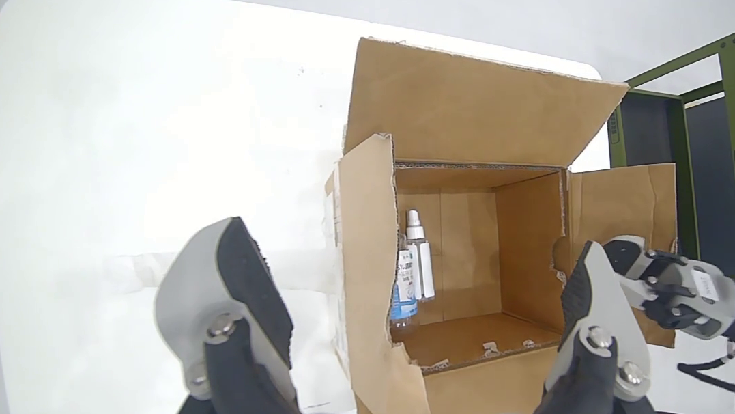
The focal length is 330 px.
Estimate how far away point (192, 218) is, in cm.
41.2
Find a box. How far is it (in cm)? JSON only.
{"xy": [467, 142], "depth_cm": 35.2}
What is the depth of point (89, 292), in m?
0.37
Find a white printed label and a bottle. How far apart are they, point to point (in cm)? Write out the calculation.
White printed label: at (703, 279), depth ≈ 30.2 cm
Bottle: at (424, 285), depth ≈ 49.2 cm
Gap across the image ≈ 26.8 cm
Depth gap = 49.2 − 30.2 = 19.0 cm
Distance = √(gap across the image² + depth gap²) = √(26.8² + 19.0²) = 32.9 cm
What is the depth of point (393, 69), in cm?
26.2
